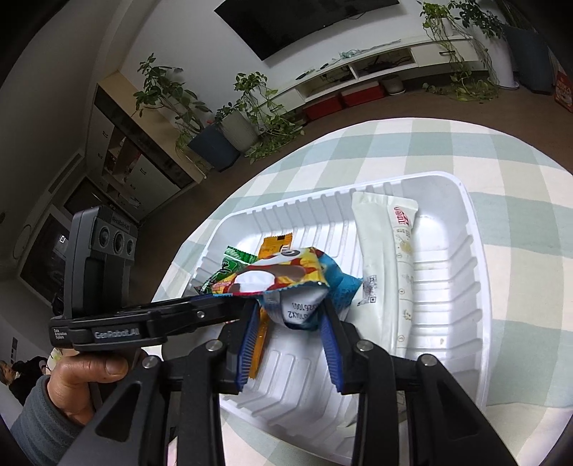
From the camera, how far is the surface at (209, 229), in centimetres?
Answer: 37 centimetres from the camera.
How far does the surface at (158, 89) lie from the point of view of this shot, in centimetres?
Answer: I'd say 155 centimetres.
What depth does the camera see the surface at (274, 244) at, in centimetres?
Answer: 23 centimetres.
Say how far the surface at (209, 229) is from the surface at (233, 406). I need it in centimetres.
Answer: Around 31 centimetres, point to point.
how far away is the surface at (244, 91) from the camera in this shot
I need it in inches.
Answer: That's 64 inches.
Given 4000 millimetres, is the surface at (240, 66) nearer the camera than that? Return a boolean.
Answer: true
